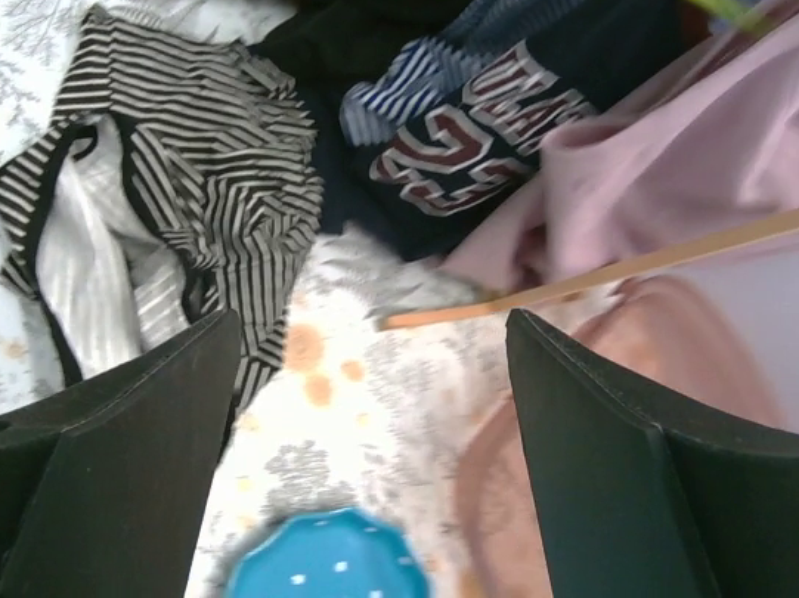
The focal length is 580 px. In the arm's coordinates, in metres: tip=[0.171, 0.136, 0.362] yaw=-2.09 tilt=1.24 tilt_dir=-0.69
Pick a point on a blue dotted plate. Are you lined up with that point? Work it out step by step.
Blue dotted plate: at (328, 554)
Going straight down, the gripper lands at: (170, 405)
Gap right in the image ≈ 0.135 m
Gap up in the image ≈ -0.114 m
Image right, in the arm's axes = (cos(yaw), sin(yaw)) = (cos(-2.09), sin(-2.09)) = (-0.496, -0.868)
Image up, in the arm's axes = (-sin(yaw), cos(yaw)) = (0.868, -0.496)
Move = gap right · image right + gap up · image up = 0.135 · (-0.496, -0.868) + (-0.114) · (0.868, -0.496) = (-0.166, -0.061) m
Target = tip + move = (0.171, 0.136) + (-0.166, -0.061) = (0.005, 0.075) m
Length of the move = √((-0.166)² + (-0.061)²) = 0.177 m
Lined up (within 0.02 m)? 0.177 ≥ 0.02, so no
